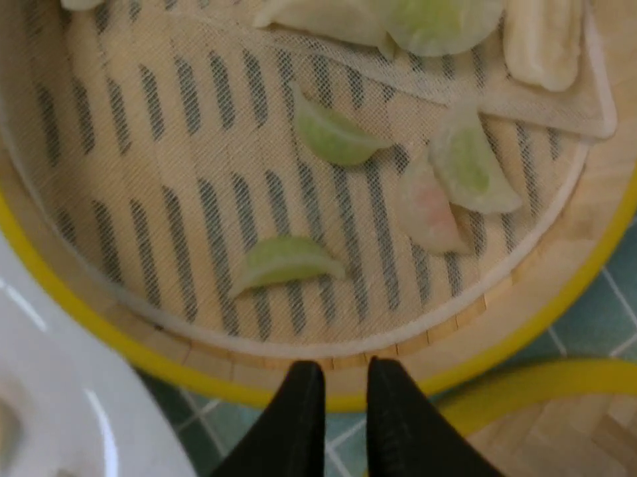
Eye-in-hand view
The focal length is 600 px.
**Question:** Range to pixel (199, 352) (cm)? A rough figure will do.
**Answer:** 23

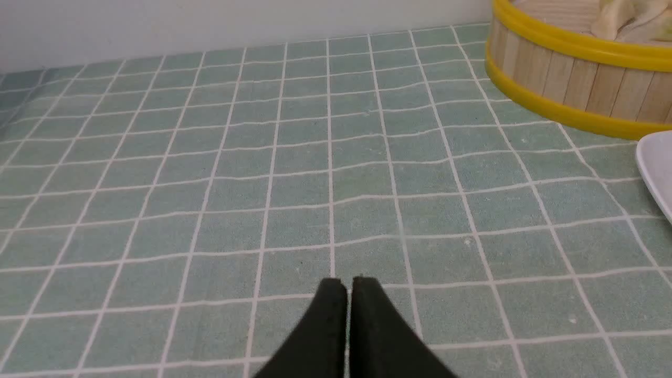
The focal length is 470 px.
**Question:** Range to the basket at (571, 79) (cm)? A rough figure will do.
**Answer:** 37

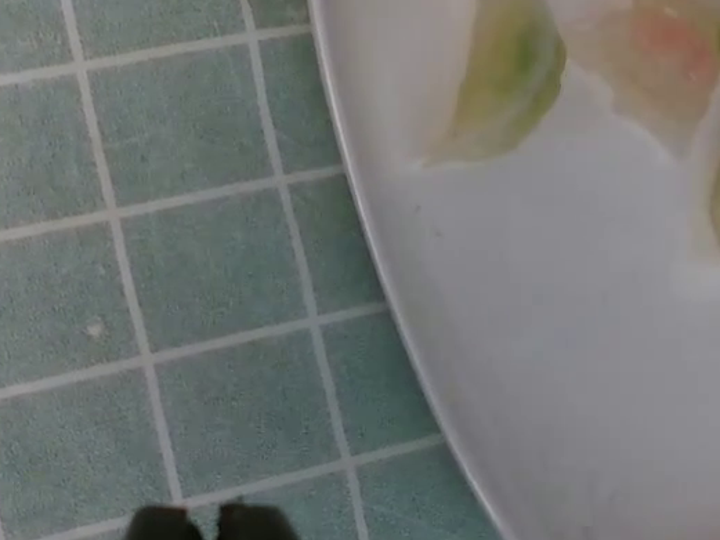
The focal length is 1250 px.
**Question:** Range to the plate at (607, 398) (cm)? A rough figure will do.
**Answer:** 37

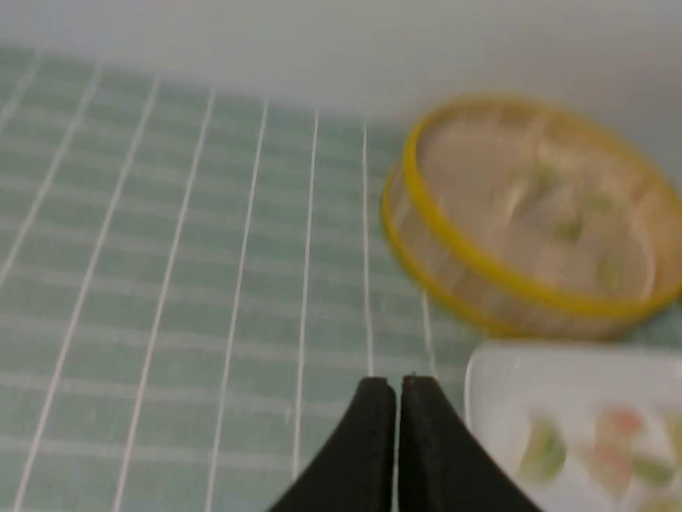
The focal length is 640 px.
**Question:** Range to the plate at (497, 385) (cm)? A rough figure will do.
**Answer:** 45

